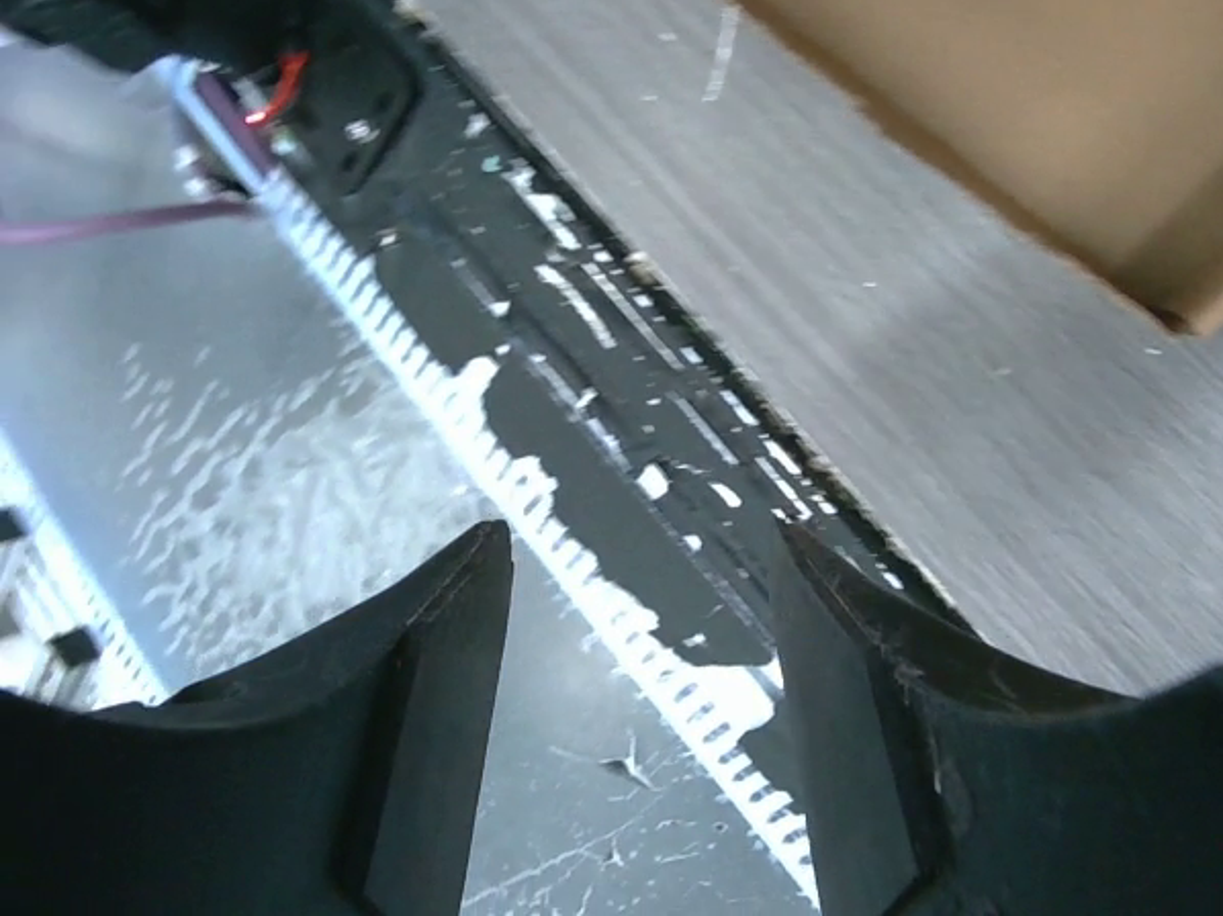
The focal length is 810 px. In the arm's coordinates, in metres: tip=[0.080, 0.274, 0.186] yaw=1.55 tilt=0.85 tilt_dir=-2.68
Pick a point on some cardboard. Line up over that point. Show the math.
Cardboard: pixel (1107, 86)
Spot straight below the gripper: (857, 423)
Error right in the picture ≈ 0.076 m
Error up in the picture ≈ 0.111 m
Picture right, in the arm's axes = (cos(yaw), sin(yaw)) = (cos(1.55), sin(1.55)) = (0.021, 1.000)
Picture up, in the arm's axes = (-sin(yaw), cos(yaw)) = (-1.000, 0.021)
Move = error right · picture right + error up · picture up = 0.076 · (0.021, 1.000) + 0.111 · (-1.000, 0.021) = (-0.109, 0.078) m
Goal = tip + move = (0.080, 0.274) + (-0.109, 0.078) = (-0.029, 0.352) m
Length of the move = √((-0.109)² + 0.078²) = 0.134 m
Lined up to begin with (within 0.02 m)? 0.134 ≥ 0.02, so no
